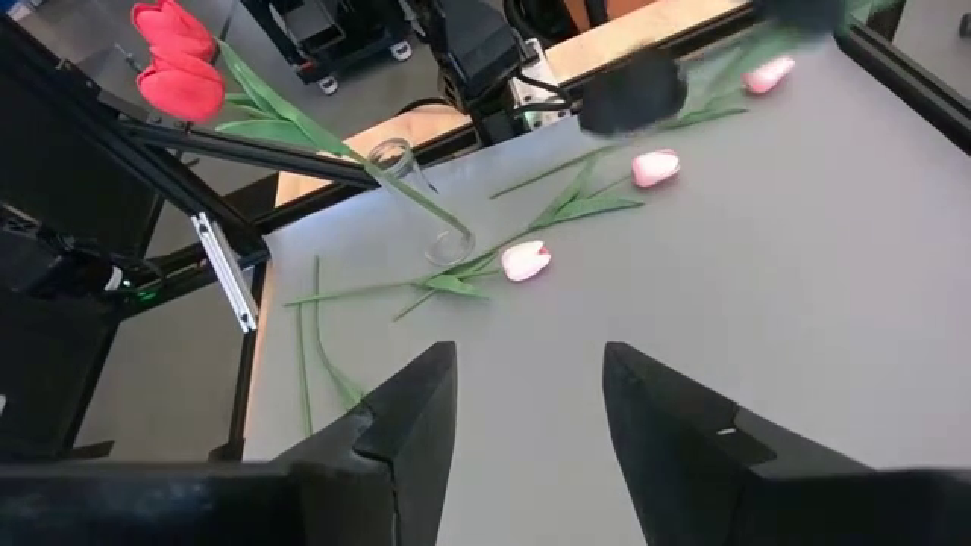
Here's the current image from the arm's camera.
1. Is the red tulip at [179, 84] more than 20 inches distant from the gripper fingertips along a straight line?
A) No
B) Yes
A) No
2. Using the pink tulip at [527, 257] as the anchor, say whether the red tulip at [179, 84] is right or left of it in the image.
A) right
B) left
B) left
3. to bring the pink tulip at [527, 257] to the red tulip at [179, 84], closer to camera or farther from camera?
A) farther
B) closer
B) closer
